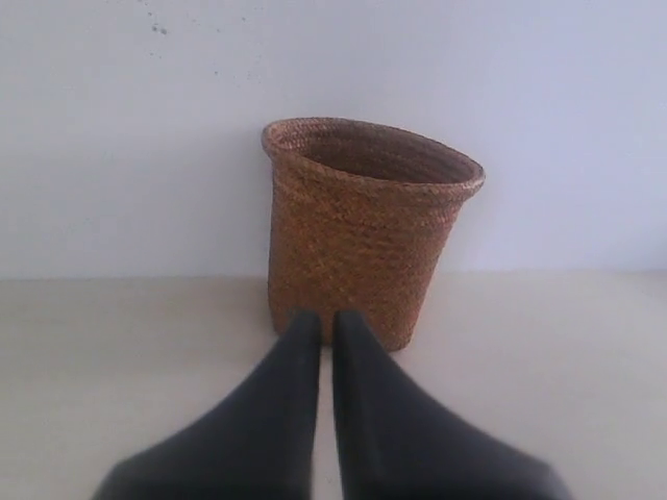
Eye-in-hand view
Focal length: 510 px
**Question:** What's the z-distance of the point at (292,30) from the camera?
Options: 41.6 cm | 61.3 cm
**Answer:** 61.3 cm

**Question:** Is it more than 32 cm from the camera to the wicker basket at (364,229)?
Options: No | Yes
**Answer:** Yes

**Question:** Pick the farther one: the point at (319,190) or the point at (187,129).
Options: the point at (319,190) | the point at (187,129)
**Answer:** the point at (187,129)

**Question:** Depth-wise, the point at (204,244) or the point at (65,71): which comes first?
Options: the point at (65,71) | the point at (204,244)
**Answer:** the point at (65,71)

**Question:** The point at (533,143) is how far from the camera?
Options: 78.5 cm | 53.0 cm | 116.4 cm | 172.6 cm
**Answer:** 78.5 cm

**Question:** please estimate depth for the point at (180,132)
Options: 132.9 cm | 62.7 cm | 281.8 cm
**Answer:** 62.7 cm

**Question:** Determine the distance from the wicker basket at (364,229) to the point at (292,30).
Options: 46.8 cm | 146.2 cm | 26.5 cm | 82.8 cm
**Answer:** 26.5 cm

